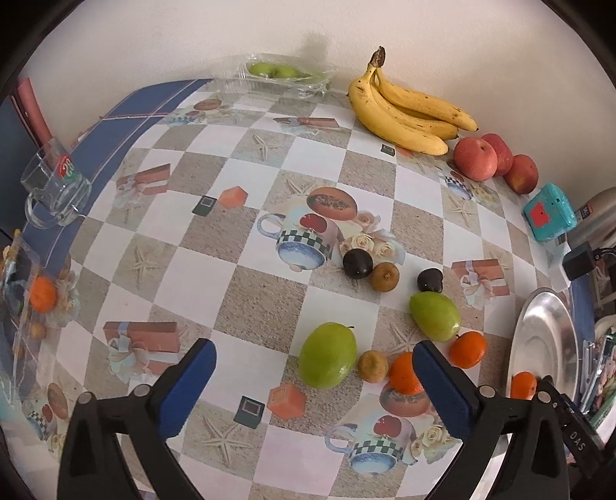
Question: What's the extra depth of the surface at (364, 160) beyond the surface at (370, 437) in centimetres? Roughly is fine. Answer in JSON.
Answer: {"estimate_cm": 11}

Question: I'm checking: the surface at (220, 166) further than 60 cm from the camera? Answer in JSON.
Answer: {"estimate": false}

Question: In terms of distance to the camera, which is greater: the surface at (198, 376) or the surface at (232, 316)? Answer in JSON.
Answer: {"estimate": "surface at (232, 316)"}

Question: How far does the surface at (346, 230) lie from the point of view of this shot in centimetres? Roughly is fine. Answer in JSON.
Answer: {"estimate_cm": 23}

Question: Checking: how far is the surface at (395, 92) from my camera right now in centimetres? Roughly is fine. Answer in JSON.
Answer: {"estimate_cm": 26}

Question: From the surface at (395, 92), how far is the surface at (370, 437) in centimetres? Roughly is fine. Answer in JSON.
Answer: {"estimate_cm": 43}

